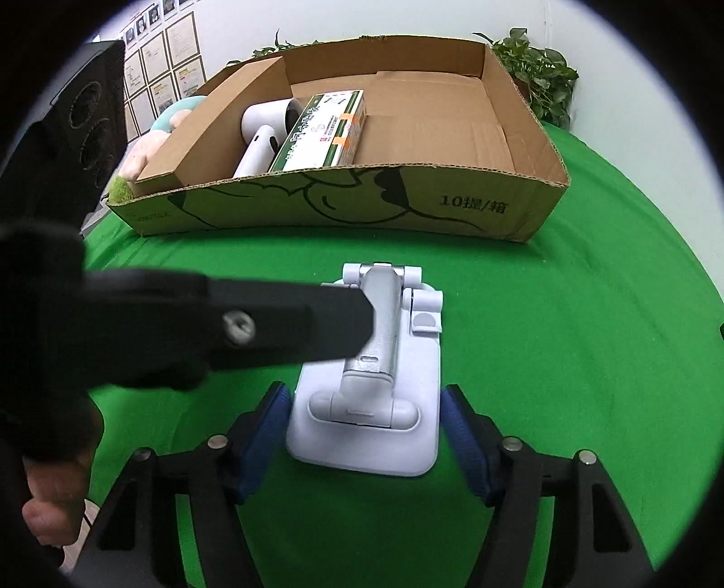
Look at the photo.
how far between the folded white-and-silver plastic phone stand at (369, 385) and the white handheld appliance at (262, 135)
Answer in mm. 280 mm
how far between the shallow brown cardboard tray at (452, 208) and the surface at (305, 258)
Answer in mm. 107 mm
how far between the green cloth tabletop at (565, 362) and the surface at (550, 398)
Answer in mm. 28 mm
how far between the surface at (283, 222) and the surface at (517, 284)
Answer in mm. 178 mm
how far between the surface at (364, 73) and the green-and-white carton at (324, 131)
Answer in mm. 232 mm
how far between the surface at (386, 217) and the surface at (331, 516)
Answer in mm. 179 mm
